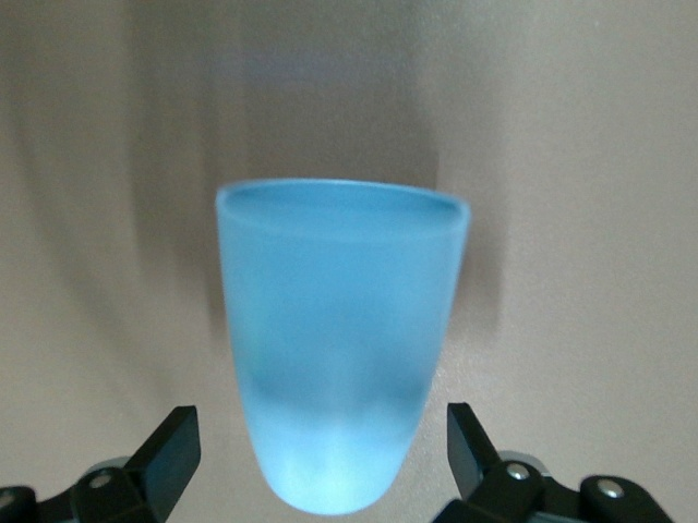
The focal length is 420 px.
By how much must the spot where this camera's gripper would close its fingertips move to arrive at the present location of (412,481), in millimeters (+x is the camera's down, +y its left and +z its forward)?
(40, -39, 28)

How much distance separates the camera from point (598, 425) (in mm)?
180

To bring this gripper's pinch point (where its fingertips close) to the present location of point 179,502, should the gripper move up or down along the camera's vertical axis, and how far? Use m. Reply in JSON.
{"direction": "down", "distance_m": 0.057}

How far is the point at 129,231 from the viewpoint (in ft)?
0.585

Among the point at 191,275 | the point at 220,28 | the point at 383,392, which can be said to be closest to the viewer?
the point at 383,392

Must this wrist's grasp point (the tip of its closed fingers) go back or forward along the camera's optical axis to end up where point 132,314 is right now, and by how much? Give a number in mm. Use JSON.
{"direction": "forward", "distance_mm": 22}

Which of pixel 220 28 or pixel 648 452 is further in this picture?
pixel 648 452

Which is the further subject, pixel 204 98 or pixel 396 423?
pixel 204 98

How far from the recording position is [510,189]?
163 millimetres

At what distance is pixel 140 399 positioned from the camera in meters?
0.195

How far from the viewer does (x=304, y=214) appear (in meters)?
0.111

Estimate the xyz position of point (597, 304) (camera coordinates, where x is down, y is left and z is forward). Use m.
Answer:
(0.017, -0.099, 0.170)

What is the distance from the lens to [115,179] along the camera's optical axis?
0.174 metres

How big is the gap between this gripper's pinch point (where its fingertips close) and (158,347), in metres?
0.083

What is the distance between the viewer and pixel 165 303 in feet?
0.603

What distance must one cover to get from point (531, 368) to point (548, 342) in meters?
0.013

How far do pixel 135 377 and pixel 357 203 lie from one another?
140 mm

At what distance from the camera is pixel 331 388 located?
0.112 meters

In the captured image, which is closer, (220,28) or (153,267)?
(220,28)

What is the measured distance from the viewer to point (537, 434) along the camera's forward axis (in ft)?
0.601

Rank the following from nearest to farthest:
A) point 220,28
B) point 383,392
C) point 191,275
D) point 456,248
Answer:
point 383,392, point 456,248, point 220,28, point 191,275

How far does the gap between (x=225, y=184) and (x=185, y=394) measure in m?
0.098

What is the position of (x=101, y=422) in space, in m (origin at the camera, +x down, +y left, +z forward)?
(0.076, 0.119, 0.199)

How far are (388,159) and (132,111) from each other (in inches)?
4.11

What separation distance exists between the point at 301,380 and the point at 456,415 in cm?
5.9

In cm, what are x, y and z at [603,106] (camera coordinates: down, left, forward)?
(-5.8, -9.3, 15.5)

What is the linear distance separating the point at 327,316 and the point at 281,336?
0.014 m
